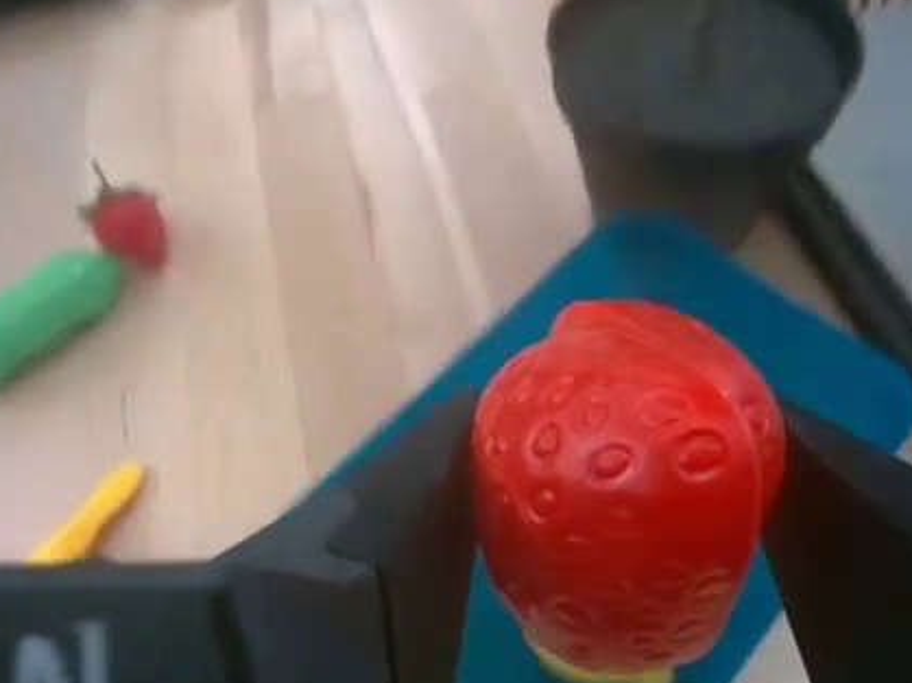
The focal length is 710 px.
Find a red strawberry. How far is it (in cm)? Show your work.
Pixel: (125, 217)
Edge pixels: (109, 249), (142, 190)
Size in pixels = √((142 − 109)² + (249 − 190)²) = 68 px
Physical size ≈ 3.2 cm
Distance = focal length × physical size / size in pixels = 710 × 3.2 / 68 = 33.4 cm
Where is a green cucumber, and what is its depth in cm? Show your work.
Pixel: (66, 293)
Edge pixels: (3, 290), (47, 355)
Size in pixels = √((47 − 3)² + (355 − 290)²) = 78 px
Physical size ≈ 3.4 cm
Distance = focal length × physical size / size in pixels = 710 × 3.4 / 78 = 30.9 cm
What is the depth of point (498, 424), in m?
0.088
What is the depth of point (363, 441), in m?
0.302
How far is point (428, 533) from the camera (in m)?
0.076
